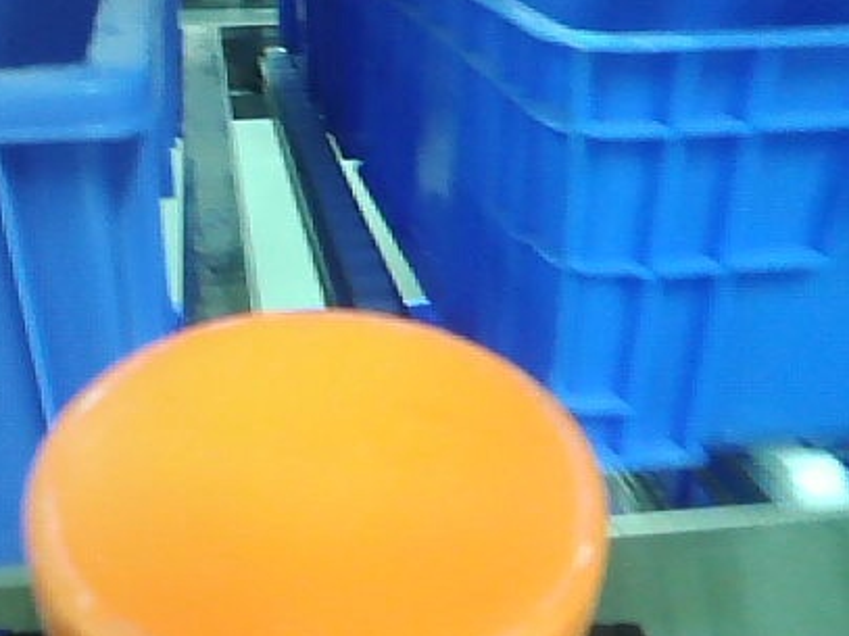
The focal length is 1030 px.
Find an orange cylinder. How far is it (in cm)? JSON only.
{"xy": [313, 574], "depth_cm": 7.3}
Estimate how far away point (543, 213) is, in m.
0.362
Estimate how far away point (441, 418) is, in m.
0.086
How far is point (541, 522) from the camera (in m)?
0.078
